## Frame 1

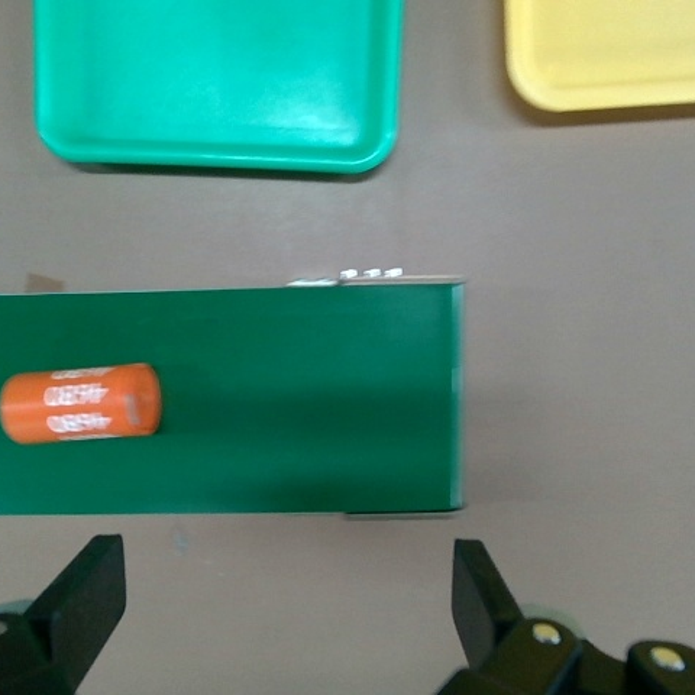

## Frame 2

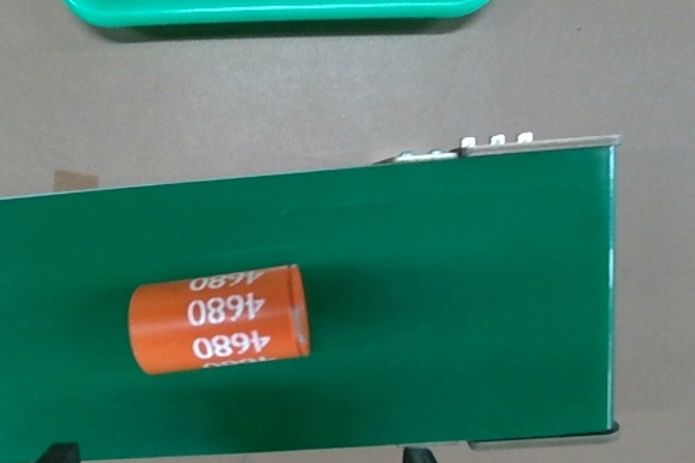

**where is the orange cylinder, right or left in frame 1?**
left

